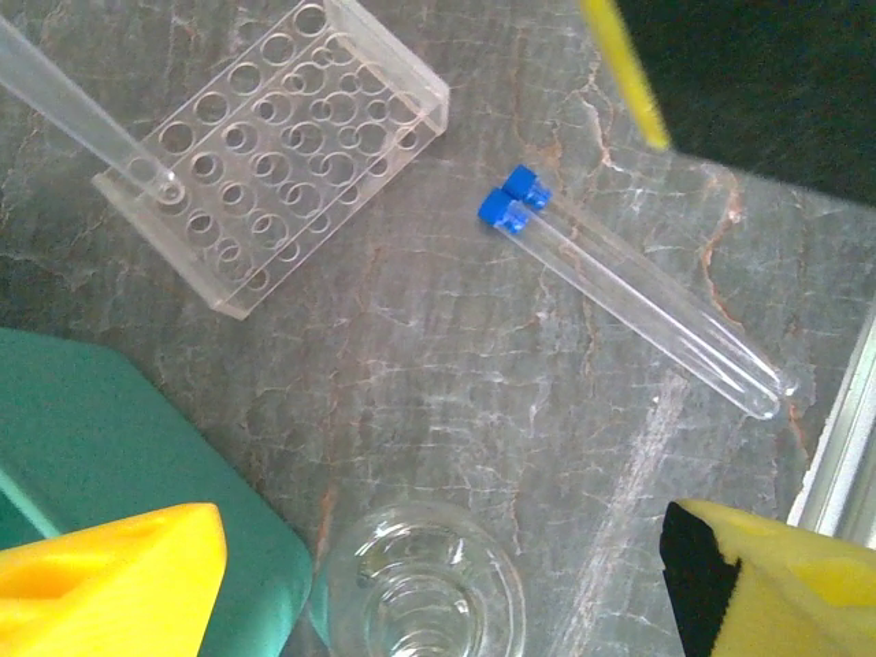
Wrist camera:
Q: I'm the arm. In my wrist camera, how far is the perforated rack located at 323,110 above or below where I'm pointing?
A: Up: 55 millimetres.
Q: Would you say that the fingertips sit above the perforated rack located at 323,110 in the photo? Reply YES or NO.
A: NO.
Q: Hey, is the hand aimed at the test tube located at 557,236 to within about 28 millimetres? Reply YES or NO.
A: NO.
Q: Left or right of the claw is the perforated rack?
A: Left.
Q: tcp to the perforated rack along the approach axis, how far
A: 203 millimetres.
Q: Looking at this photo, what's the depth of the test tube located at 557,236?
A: 252 millimetres.
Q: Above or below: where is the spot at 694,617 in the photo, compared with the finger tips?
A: Below.
